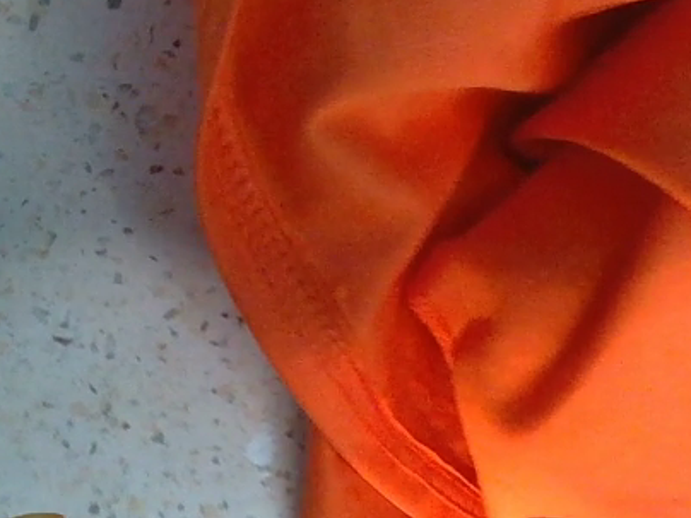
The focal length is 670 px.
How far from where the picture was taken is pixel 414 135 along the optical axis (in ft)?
0.432

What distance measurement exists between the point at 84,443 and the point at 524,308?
96 mm

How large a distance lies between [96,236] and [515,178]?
0.096 m

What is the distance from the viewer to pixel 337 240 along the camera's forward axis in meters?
0.131

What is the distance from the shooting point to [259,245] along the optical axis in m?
0.129

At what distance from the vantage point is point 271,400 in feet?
0.504

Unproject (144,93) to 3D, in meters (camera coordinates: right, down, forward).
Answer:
(-0.041, -0.034, 0.135)

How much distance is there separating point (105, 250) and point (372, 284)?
0.055 m

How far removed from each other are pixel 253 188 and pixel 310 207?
1.1cm

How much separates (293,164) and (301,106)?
0.036 feet

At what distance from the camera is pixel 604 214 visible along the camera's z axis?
0.459ft

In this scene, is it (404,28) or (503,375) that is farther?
(503,375)

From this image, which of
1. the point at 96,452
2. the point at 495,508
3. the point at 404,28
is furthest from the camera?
the point at 495,508

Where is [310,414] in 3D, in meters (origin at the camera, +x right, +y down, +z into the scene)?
(-0.008, 0.034, 0.143)

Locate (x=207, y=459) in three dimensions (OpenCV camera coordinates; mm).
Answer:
(-31, 45, 146)

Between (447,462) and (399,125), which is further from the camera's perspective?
(447,462)

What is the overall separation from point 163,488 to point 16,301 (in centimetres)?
5.2

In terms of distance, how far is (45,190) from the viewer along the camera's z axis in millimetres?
126

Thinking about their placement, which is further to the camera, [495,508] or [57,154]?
[495,508]

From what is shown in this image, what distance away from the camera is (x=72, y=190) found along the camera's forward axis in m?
0.129

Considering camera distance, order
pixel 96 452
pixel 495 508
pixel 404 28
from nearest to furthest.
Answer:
1. pixel 404 28
2. pixel 96 452
3. pixel 495 508

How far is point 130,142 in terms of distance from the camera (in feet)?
0.440

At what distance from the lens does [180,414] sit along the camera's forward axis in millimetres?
142
